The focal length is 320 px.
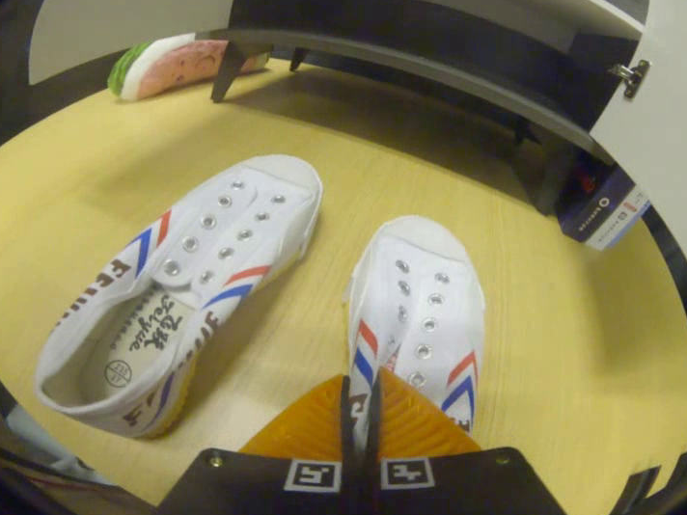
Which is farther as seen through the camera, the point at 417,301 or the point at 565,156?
the point at 565,156

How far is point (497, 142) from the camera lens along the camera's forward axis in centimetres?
41.3

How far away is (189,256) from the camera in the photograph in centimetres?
13.9

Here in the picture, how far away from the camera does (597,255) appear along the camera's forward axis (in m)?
0.277

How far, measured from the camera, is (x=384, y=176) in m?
0.291

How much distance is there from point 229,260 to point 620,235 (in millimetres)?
399

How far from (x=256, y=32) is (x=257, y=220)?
260mm

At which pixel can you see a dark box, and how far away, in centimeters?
(603, 206), 24.1 centimeters

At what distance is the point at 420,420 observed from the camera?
0.099 metres

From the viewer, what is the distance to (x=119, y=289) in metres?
0.115

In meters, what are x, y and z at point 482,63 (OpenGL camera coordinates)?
(0.206, 0.332, -0.343)

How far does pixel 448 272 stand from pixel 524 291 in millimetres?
99

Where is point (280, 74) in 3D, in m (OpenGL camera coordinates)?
(-0.114, 0.357, -0.440)

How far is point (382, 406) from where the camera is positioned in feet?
0.358

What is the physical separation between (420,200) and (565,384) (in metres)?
0.222

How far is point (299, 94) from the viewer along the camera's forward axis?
1.277ft

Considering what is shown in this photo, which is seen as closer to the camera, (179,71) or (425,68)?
(425,68)

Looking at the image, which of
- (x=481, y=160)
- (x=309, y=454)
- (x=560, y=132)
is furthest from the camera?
(x=481, y=160)
